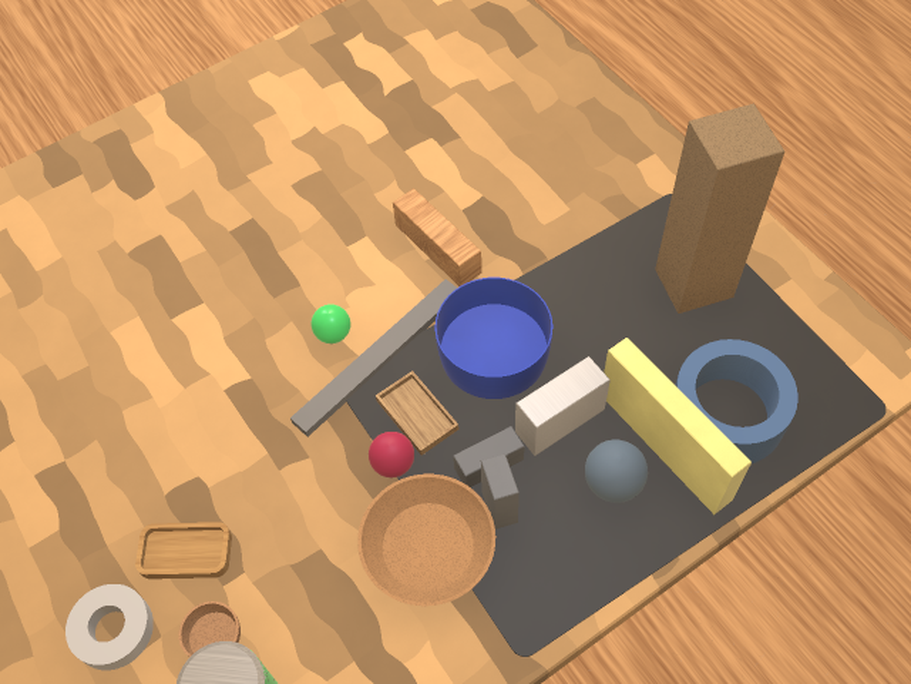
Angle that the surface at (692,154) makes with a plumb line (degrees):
0°
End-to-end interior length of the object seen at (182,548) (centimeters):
7.2 centimeters
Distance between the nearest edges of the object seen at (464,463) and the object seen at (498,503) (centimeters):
0.9 centimeters
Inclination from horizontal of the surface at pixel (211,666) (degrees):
0°
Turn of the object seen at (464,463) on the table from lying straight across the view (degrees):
28°
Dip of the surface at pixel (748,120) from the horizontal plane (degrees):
0°
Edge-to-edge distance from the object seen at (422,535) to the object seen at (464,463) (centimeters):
0.6 centimeters
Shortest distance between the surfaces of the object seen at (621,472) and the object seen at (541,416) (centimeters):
3.6 centimeters
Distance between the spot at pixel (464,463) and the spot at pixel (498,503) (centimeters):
6.5 centimeters
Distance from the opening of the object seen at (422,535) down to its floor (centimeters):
2.1 centimeters
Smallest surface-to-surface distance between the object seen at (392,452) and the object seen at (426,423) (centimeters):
0.7 centimeters
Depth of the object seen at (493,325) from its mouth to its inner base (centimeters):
4.3 centimeters
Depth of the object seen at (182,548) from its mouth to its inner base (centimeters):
0.8 centimeters
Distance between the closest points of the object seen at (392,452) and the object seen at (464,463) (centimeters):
3.7 centimeters
